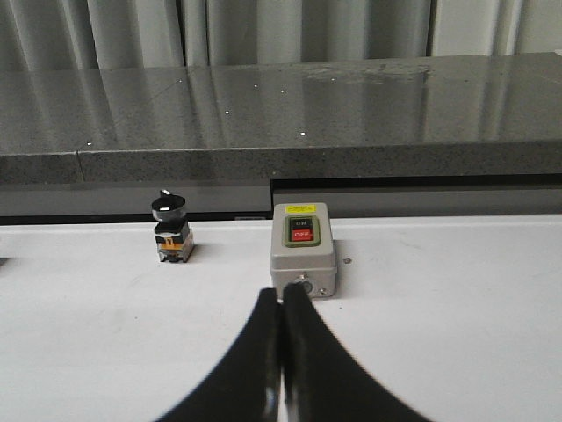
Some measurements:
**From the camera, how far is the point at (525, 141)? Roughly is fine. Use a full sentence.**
Relative to the camera, the point at (525, 141) sits at a depth of 47 centimetres.

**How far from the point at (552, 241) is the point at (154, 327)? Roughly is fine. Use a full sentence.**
The distance of the point at (154, 327) from the point at (552, 241) is about 42 centimetres.

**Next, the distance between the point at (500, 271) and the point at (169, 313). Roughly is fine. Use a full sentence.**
The vector from the point at (500, 271) to the point at (169, 313) has a length of 32 centimetres.

